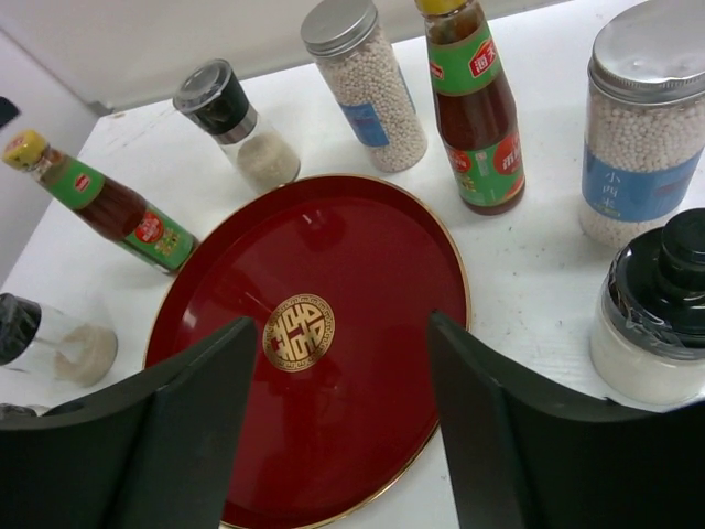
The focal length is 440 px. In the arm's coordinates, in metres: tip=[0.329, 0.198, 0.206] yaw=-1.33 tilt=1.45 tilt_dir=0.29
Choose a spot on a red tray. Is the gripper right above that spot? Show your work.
Red tray: pixel (338, 263)
Where the gripper would land: (457, 430)
Error right in the picture ~ -0.085 m
Error up in the picture ~ 0.151 m
Picture right, in the arm's axes = (cos(yaw), sin(yaw)) = (cos(-1.33), sin(-1.33)) = (0.238, -0.971)
Picture up, in the arm's axes = (-sin(yaw), cos(yaw)) = (0.971, 0.238)
Move = error right * picture right + error up * picture up = -0.085 * (0.238, -0.971) + 0.151 * (0.971, 0.238) = (0.126, 0.118) m
Goal = tip + move = (0.329, 0.198) + (0.126, 0.118) = (0.455, 0.316) m
Length of the move = sqrt(0.126**2 + 0.118**2) = 0.173 m
Lined up (within 0.02 m)? 0.173 >= 0.02, so no
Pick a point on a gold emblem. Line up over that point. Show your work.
Gold emblem: pixel (300, 330)
Where the gripper would land: (457, 430)
Error right in the picture ~ -0.122 m
Error up in the picture ~ 0.094 m
Picture right, in the arm's axes = (cos(yaw), sin(yaw)) = (cos(-1.33), sin(-1.33)) = (0.238, -0.971)
Picture up, in the arm's axes = (-sin(yaw), cos(yaw)) = (0.971, 0.238)
Move = error right * picture right + error up * picture up = -0.122 * (0.238, -0.971) + 0.094 * (0.971, 0.238) = (0.062, 0.141) m
Goal = tip + move = (0.329, 0.198) + (0.062, 0.141) = (0.391, 0.339) m
Length of the move = sqrt(0.062**2 + 0.141**2) = 0.154 m
Lined up to begin with (within 0.02 m)? 0.154 >= 0.02, so no
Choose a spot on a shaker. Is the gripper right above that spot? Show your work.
Shaker: pixel (47, 344)
Where the gripper would land: (457, 430)
Error right in the picture ~ -0.349 m
Error up in the picture ~ 0.092 m
Picture right, in the arm's axes = (cos(yaw), sin(yaw)) = (cos(-1.33), sin(-1.33)) = (0.238, -0.971)
Picture up, in the arm's axes = (-sin(yaw), cos(yaw)) = (0.971, 0.238)
Move = error right * picture right + error up * picture up = -0.349 * (0.238, -0.971) + 0.092 * (0.971, 0.238) = (0.006, 0.361) m
Goal = tip + move = (0.329, 0.198) + (0.006, 0.361) = (0.335, 0.559) m
Length of the move = sqrt(0.006**2 + 0.361**2) = 0.361 m
Lined up (within 0.02 m)? 0.361 >= 0.02, so no
